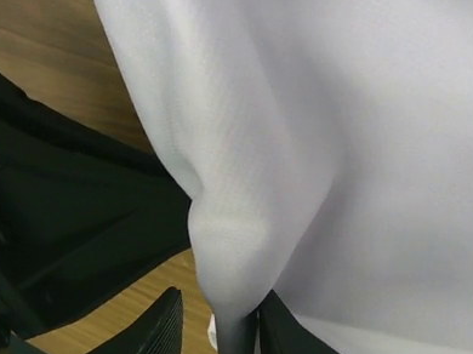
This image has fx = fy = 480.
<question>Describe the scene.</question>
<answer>A large piece of pale fabric fills much of the view, gathered into folds near dark gripper fingers at the bottom. A black item lies to the left on a brown surface with a wood-like look.</answer>
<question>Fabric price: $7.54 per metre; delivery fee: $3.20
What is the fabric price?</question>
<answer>The fabric costs $7.54 per metre.</answer>
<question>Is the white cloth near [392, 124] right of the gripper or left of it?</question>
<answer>right</answer>
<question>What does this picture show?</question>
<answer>A close-up of dark gripper fingers at a fold of white cloth, with something black beside it on a wooden-looking surface.</answer>
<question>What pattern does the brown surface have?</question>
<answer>Wood grain</answer>
